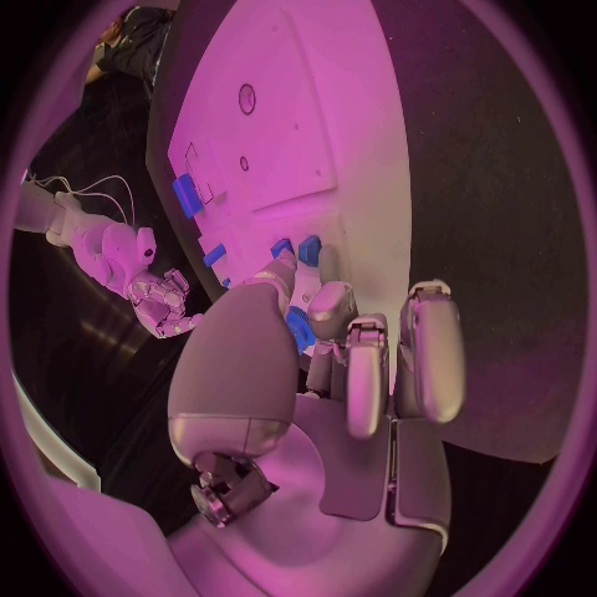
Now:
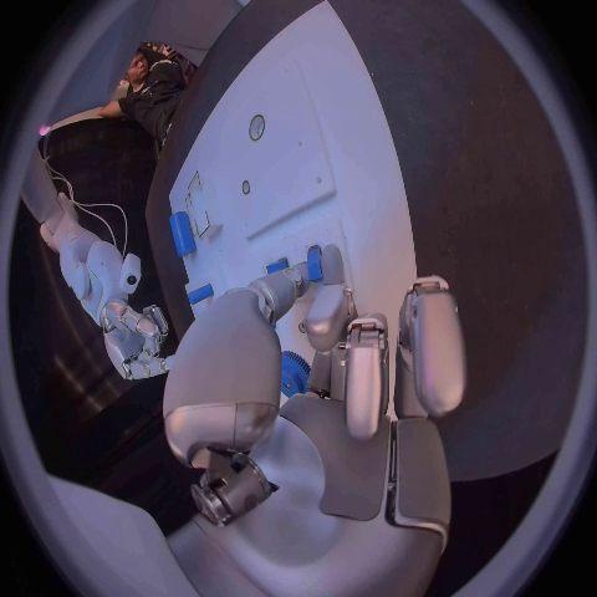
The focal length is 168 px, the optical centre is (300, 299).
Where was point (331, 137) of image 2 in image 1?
[332, 122]
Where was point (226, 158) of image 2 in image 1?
[220, 128]
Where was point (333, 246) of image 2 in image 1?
[333, 244]
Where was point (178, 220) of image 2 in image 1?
[182, 184]
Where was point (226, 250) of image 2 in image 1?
[234, 216]
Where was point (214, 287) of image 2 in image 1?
[226, 247]
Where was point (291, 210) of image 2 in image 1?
[291, 197]
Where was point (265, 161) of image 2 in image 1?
[260, 139]
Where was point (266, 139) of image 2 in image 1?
[259, 116]
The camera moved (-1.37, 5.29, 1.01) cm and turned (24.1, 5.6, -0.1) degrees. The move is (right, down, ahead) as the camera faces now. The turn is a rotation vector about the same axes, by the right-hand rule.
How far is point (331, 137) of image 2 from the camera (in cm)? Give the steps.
Same point in image 1: (332, 122)
Lens distortion: too large to triangulate
Depth by eye ≈ 10.8 cm
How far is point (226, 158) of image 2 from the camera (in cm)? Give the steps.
Same point in image 1: (220, 128)
Lens distortion: too large to triangulate
Depth by eye ≈ 16.4 cm
